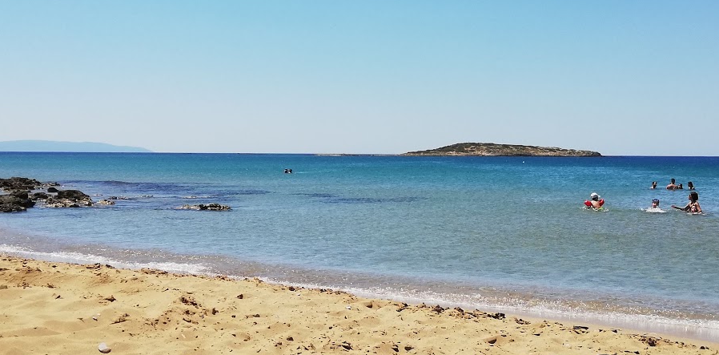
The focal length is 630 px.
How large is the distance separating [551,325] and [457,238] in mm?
10426

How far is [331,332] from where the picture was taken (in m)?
7.92

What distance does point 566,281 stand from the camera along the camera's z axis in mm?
12547

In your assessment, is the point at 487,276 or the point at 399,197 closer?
the point at 487,276

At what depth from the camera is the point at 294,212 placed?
28.2 metres

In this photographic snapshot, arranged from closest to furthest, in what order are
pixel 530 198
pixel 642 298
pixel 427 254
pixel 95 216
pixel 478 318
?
1. pixel 478 318
2. pixel 642 298
3. pixel 427 254
4. pixel 95 216
5. pixel 530 198

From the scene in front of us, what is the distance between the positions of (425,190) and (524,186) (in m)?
9.43

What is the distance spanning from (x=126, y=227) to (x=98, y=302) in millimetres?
15287

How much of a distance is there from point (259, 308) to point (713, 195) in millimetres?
39092

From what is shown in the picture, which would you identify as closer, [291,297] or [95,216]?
[291,297]

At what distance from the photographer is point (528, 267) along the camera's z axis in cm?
1419

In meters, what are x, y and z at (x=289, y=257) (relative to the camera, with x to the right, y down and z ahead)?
(-1.71, 1.99, 16.08)

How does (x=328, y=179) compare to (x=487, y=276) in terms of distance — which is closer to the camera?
(x=487, y=276)

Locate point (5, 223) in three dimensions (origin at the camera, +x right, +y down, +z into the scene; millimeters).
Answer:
(-12897, 1649, 24359)

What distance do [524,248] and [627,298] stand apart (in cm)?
580

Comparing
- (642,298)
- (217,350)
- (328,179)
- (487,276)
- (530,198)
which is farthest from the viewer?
(328,179)

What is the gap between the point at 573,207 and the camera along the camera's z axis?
2993 cm

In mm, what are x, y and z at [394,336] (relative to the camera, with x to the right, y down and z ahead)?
(445, 1946, 7811)

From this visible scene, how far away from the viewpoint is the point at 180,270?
14.2m

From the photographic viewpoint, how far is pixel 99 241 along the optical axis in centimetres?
1933

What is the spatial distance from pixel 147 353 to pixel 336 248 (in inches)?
420

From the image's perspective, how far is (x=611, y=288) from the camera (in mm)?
11833

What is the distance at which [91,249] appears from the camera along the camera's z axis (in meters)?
17.6
